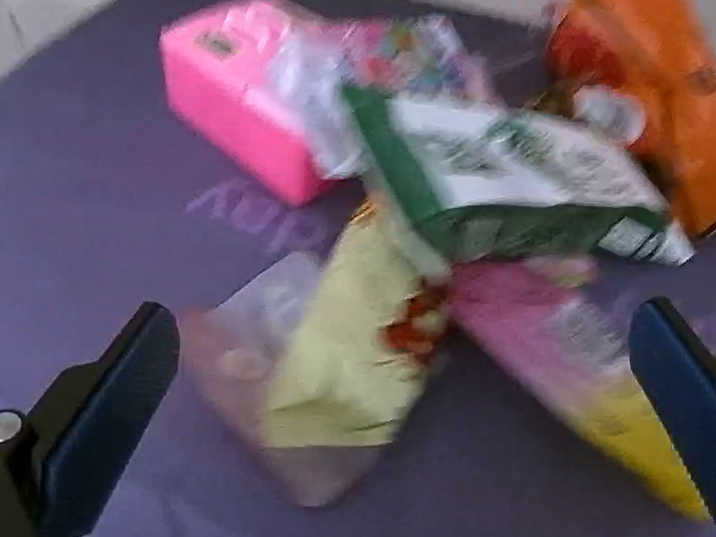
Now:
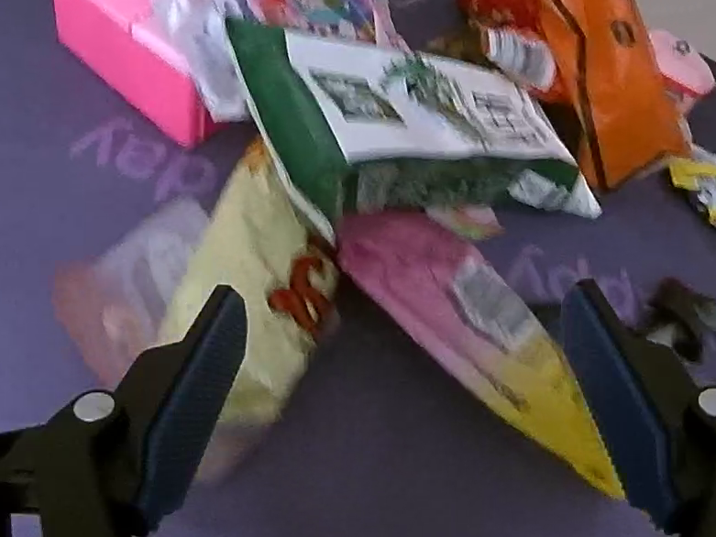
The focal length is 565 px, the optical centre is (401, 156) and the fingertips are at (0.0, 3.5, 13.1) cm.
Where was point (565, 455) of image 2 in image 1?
[654, 481]
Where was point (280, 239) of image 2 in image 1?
[390, 285]
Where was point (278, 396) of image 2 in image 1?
[386, 426]
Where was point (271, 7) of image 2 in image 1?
[377, 73]
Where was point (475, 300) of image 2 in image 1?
[572, 340]
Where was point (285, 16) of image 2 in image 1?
[390, 80]
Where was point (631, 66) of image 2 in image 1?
[714, 114]
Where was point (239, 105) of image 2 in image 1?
[351, 163]
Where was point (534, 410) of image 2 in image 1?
[626, 440]
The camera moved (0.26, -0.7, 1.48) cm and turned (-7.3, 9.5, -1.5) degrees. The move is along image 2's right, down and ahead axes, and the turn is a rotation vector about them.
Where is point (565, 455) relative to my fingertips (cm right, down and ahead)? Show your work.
In image 1: (654, 481)
Lens distortion: too large to triangulate
Depth by eye: about 13.1 cm
Right of the camera: about 4.4 cm
Down from the camera: about 8.0 cm
Offset = (right, down, depth) - fingertips = (4.4, 8.0, 13.1) - (0.0, 3.5, 13.1) = (4.4, 4.5, 0.0) cm
Would closing now pinch that exact spot? no
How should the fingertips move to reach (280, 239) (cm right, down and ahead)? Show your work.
In image 1: (390, 285)
Lens distortion: small
Without the rotation = (390, 285) rotated by (7.3, -9.5, 1.5) degrees = (294, 211)
Disparity in y = 211 - 239 = -28 px
Pixels from centre = 211 - 156 = 55 px
Depth = (focal length * move down - pixels from centre * move ahead) / disparity = (565 * (-0.7) - 55 * 1.48) / (-28) = (-395.5 - 81.4) / (-28) = -476.9 / (-28) = 17.0 cm
Right of the camera = (x - centre x) * depth / focal length = (280 - 401) * 17.0 / 565 = -3.6 cm
Down from the camera = (y - centre y) * depth / focal length = (239 - 156) * 17.0 / 565 = 2.5 cm
Offset = (right, down, depth) - fingertips = (-3.6, 2.5, 17.0) - (0.0, 3.5, 13.1) = (-3.6, -1.0, 3.9) cm
Would closing now pinch that exact spot? no
